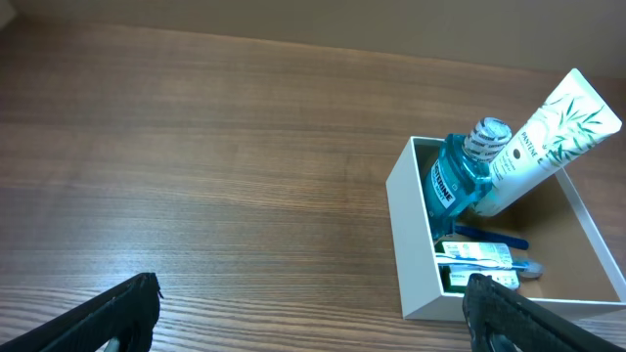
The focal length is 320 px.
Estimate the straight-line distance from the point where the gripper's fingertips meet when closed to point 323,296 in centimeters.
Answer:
28.5

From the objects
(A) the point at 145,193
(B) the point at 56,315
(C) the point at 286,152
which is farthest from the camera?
(C) the point at 286,152

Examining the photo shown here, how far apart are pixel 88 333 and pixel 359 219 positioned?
0.37 metres

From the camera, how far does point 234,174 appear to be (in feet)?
1.45

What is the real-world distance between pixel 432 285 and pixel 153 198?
346mm

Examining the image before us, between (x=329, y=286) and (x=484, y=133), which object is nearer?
(x=484, y=133)

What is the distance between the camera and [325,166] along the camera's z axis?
1.526ft

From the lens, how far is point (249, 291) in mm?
356

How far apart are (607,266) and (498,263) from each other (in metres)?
0.10

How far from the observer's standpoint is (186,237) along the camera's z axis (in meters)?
0.38

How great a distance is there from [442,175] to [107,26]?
2.167 ft

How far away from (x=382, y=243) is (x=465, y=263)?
0.10m

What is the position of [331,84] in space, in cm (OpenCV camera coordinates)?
(3.2, -16.6, 57.2)

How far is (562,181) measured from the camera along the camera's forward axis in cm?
37.2

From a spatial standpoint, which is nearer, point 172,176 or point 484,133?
point 484,133

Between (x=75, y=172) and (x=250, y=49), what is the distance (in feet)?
1.19

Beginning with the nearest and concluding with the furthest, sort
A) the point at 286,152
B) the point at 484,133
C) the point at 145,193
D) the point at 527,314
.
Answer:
the point at 527,314, the point at 484,133, the point at 145,193, the point at 286,152

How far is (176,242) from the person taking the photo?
37.9 cm

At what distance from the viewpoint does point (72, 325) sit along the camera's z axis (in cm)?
6.3

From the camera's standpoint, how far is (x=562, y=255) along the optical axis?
36.2cm

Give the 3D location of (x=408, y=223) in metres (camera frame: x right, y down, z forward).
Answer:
(0.107, 0.053, 0.359)

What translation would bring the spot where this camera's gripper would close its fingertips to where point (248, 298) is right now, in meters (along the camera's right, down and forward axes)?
(-0.071, 0.102, 0.256)

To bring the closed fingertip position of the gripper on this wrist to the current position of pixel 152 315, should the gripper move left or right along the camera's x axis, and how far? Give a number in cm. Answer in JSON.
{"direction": "left", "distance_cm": 4.6}

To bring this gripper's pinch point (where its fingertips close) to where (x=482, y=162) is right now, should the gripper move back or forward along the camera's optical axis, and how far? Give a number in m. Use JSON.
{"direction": "forward", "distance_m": 0.218}

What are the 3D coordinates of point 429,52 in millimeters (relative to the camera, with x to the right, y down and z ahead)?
(239, -256, 648)

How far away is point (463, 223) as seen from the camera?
431 mm

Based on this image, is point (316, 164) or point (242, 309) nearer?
point (242, 309)
